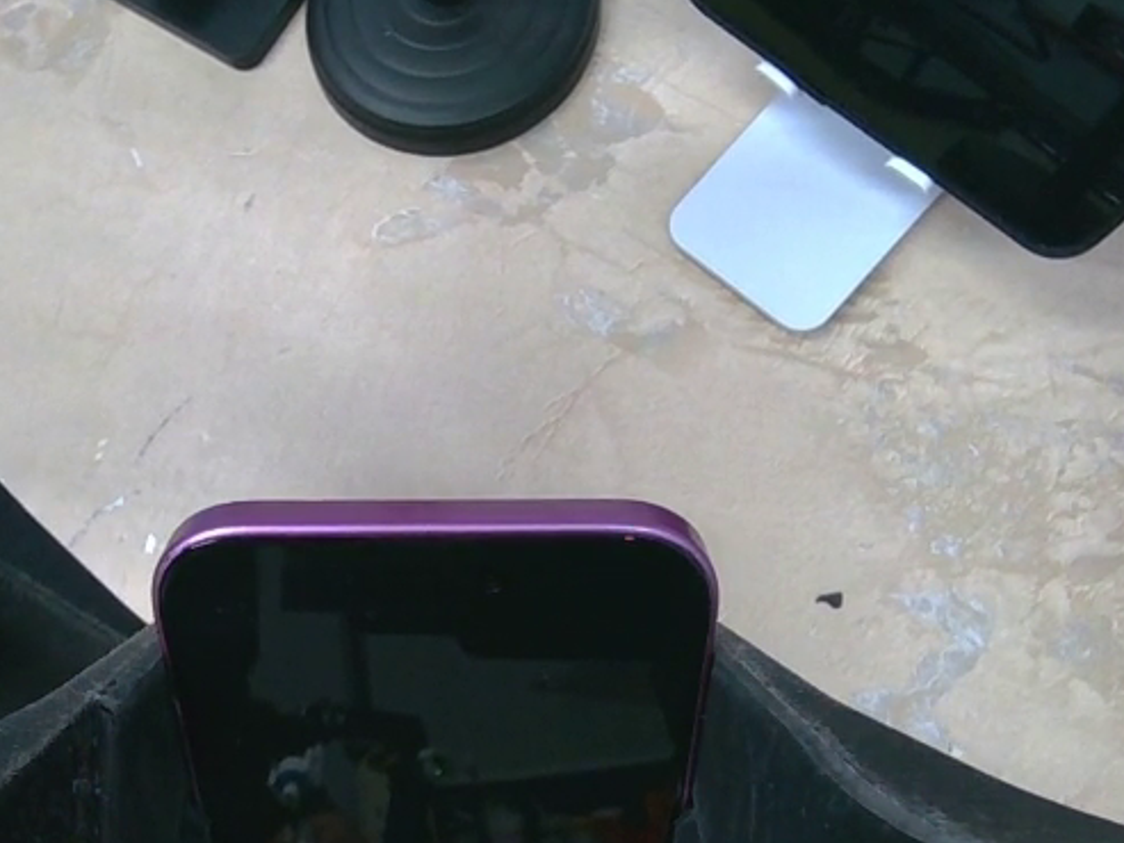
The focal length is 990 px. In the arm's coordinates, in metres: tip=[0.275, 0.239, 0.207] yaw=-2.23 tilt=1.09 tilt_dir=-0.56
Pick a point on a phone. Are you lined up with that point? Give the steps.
Phone: pixel (436, 655)
Going straight down, the gripper lands at: (441, 641)
Gap right in the picture ≈ 0.002 m
Gap up in the picture ≈ -0.003 m
Picture right, in the arm's axes = (cos(yaw), sin(yaw)) = (cos(-2.23), sin(-2.23)) = (-0.612, -0.790)
Picture up, in the arm's axes = (-sin(yaw), cos(yaw)) = (0.790, -0.612)
Move = gap right × picture right + gap up × picture up = 0.002 × (-0.612, -0.790) + (-0.003) × (0.790, -0.612) = (-0.004, 0.000) m
Goal = tip + move = (0.275, 0.239) + (-0.004, 0.000) = (0.271, 0.239) m
Length of the move = √((-0.004)² + 0.000²) = 0.004 m
Lined up (within 0.02 m)? 0.004 < 0.02, so yes
